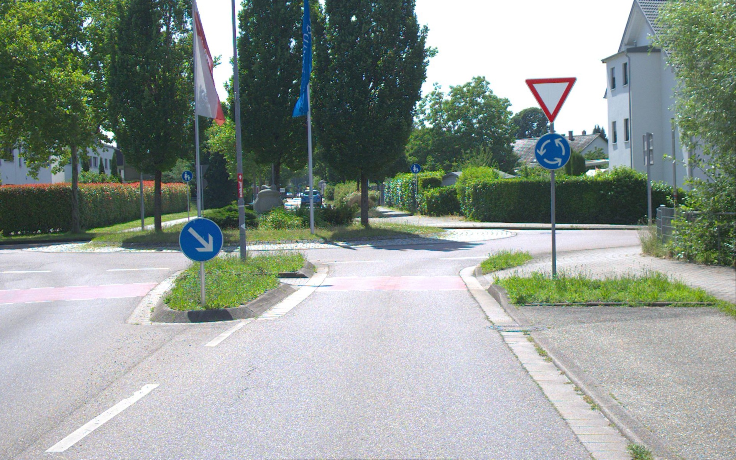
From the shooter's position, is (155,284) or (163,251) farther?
(163,251)

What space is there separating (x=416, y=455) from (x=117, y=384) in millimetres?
3869

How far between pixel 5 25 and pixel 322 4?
14312 mm

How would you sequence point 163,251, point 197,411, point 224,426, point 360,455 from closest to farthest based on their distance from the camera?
point 360,455
point 224,426
point 197,411
point 163,251

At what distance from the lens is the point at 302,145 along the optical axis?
4956 centimetres

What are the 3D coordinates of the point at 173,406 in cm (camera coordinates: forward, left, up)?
(993, 145, -137)

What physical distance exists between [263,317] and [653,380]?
23.8 feet

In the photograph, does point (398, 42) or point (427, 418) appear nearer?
point (427, 418)

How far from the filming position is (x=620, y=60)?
69.5 metres

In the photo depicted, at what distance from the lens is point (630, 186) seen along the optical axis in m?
57.4

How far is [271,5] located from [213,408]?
132ft

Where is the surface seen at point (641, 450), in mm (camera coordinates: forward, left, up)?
(8006, -1685, -1365)

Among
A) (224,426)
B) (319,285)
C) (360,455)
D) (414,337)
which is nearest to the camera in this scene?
(360,455)

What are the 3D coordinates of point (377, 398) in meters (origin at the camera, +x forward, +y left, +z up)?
(10.28, -0.09, -1.35)

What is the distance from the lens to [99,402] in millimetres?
10111

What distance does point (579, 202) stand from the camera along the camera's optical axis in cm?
5865

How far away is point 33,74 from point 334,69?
47.9ft

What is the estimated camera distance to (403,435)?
8733mm

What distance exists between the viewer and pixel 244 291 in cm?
1845

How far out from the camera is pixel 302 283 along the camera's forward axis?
2418cm

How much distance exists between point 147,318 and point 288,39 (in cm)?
3294

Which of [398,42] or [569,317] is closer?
[569,317]

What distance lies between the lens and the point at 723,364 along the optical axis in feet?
39.0
